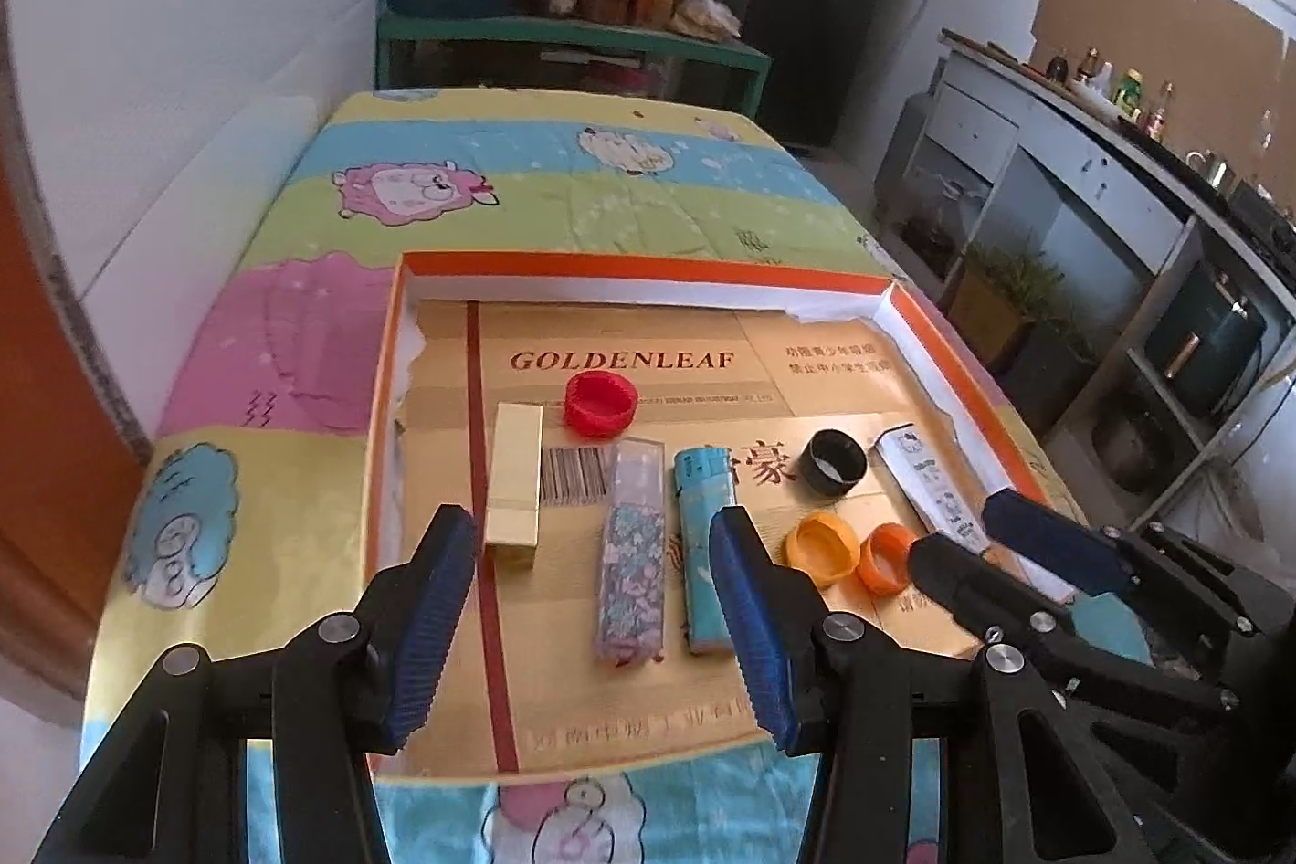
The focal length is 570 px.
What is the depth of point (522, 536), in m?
0.180
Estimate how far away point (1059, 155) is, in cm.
89.4
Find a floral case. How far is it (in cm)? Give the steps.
Position in the image: (632, 551)
Endpoints: (601, 551), (666, 554)
Size in the image = sqrt((666 - 601)**2 + (554 - 551)**2) = 65 px
Actual size ~ 2.2 cm
Depth = focal length * actual size / size in the image = 570 * 2.2 / 65 = 19.3 cm
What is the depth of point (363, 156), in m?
0.416
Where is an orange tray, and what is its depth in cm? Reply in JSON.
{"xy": [384, 403], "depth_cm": 20.1}
